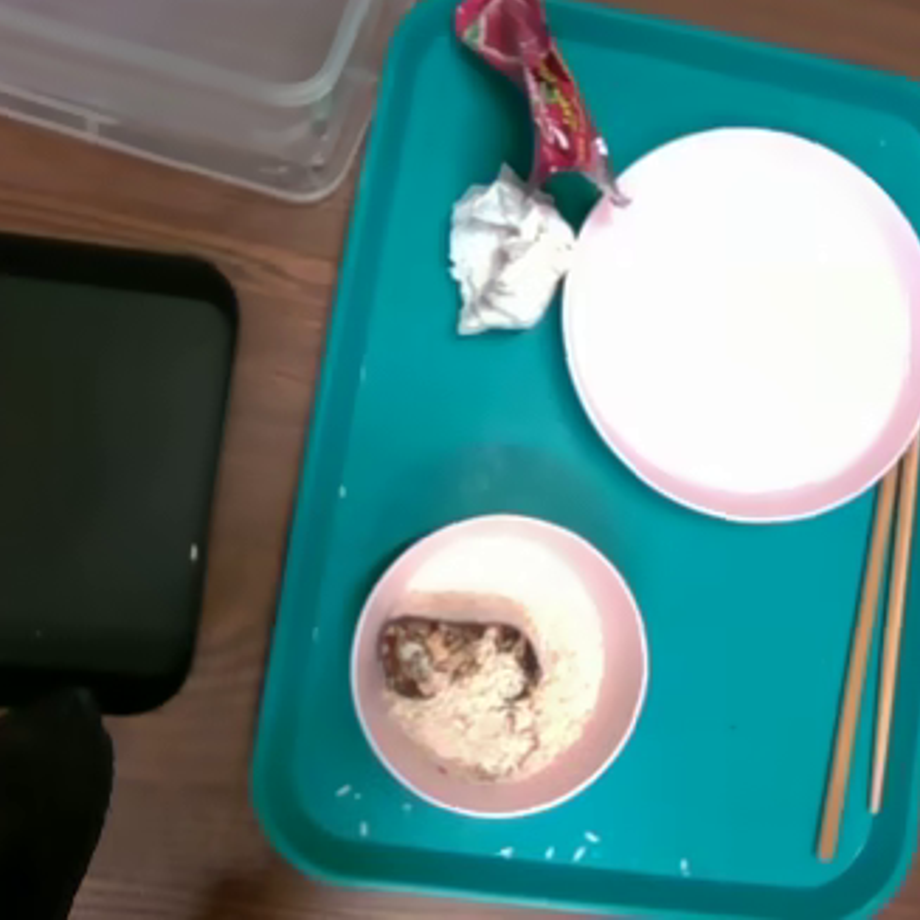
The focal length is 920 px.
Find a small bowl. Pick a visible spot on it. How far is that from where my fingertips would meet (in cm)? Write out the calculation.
Where the fingertips would meet: pixel (539, 740), depth ≈ 9.5 cm
Small bowl: pixel (555, 783), depth ≈ 38.2 cm
Ahead = object depth - fingertip depth = 38.2 - 9.5 = 28.7 cm
Right of the fingertips ≈ 0.4 cm
Down from the fingertips ≈ 12.0 cm
Distance = sqrt(ahead^2 + right^2 + down^2) = sqrt(28.7^2 + 0.4^2 + 12.0^2) = 31.1 cm
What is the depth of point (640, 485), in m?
0.433
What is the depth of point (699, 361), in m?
0.439
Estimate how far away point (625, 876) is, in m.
0.414
